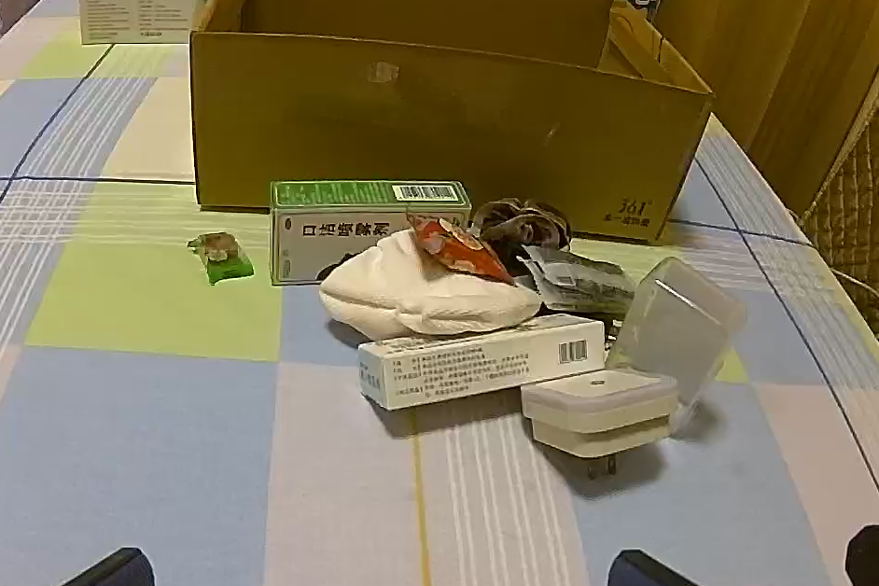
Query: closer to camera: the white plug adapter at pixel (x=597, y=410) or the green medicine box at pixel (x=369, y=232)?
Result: the white plug adapter
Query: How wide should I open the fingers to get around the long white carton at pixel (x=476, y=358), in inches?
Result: 1.1in
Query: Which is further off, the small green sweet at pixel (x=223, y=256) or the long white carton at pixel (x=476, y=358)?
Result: the small green sweet
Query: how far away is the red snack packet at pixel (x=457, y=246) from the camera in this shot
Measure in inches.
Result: 14.1in
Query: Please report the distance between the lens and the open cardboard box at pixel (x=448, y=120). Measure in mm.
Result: 408mm
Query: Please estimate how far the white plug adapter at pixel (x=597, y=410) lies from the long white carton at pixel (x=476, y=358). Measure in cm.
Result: 6.7cm
